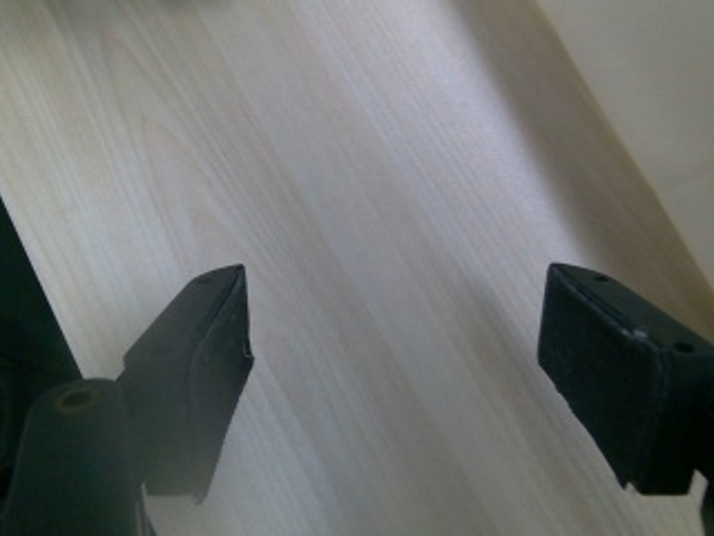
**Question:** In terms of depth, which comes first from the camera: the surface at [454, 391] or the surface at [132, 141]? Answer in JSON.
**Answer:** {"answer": "surface at [454, 391]"}

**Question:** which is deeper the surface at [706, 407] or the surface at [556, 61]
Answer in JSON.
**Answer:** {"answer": "surface at [556, 61]"}

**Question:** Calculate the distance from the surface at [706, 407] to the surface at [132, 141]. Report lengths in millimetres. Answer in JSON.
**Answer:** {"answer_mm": 186}

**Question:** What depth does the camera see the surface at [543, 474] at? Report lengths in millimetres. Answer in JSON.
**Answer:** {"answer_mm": 146}

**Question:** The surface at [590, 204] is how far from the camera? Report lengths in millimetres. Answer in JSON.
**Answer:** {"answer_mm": 146}

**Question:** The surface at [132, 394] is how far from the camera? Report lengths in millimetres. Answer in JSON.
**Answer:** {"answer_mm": 67}

